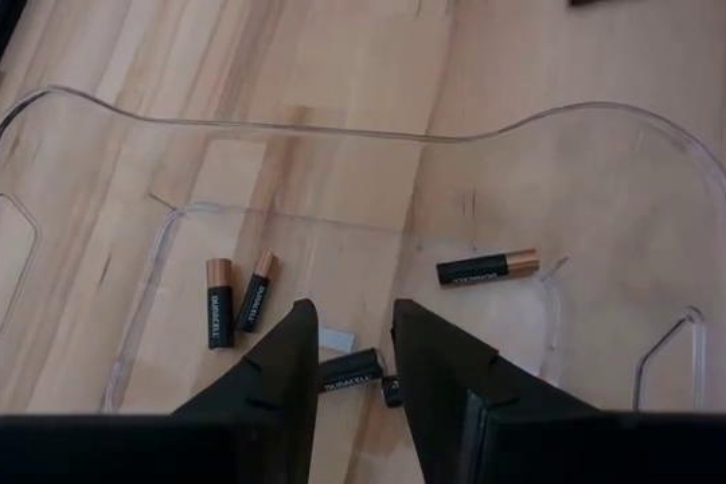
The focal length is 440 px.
1. If you had to nudge the black-and-copper battery at 512,264 out of the gripper's reach, which direction, left or right, in the camera frame would you nudge it?
A: right
B: left
A
2. Would pushing the dark copper-ended battery at 258,284 to the right, as seen from the camera, move it toward the black-and-copper battery at 512,264?
A: no
B: yes
B
